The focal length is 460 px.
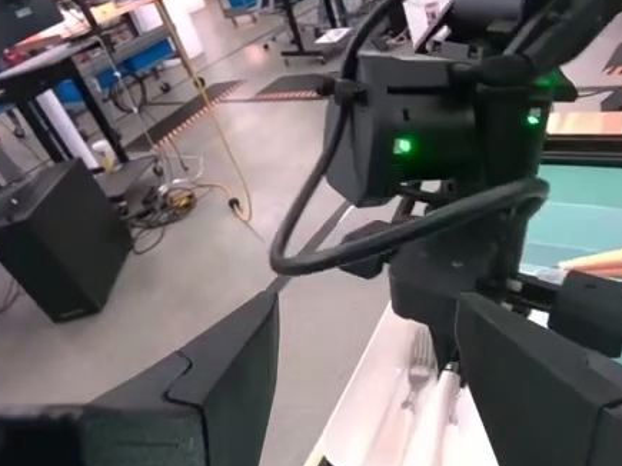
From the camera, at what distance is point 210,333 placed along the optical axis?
3.22 inches

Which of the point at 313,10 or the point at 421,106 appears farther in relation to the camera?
the point at 313,10

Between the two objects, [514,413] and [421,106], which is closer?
[514,413]

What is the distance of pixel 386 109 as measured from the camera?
21.9cm

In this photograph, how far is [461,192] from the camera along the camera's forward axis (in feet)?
0.861

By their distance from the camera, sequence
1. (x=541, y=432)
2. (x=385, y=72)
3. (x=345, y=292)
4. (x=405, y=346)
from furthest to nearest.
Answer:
(x=345, y=292) → (x=405, y=346) → (x=385, y=72) → (x=541, y=432)

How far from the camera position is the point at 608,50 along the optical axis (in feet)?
9.072

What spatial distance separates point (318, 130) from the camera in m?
3.113

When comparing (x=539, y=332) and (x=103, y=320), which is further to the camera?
(x=103, y=320)

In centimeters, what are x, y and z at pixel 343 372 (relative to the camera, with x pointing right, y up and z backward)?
(10.9, -45.7, -152.0)

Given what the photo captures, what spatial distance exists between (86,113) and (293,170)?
181.9 centimetres

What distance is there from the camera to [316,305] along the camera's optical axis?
1.808m

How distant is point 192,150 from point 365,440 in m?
3.330

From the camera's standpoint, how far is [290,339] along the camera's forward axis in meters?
1.706

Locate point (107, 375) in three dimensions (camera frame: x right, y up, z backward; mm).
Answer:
(-791, -554, -1827)

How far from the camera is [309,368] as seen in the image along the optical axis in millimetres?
1572

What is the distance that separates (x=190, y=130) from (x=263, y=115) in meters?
0.637

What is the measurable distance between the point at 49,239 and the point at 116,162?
148.1 centimetres

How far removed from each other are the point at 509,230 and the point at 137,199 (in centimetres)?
302.5

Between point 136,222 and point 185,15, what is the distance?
11.052ft

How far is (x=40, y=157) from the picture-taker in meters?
2.942

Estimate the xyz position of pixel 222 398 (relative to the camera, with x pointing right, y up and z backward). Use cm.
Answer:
(-1.2, -2.3, -6.5)

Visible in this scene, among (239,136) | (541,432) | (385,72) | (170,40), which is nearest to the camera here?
(541,432)
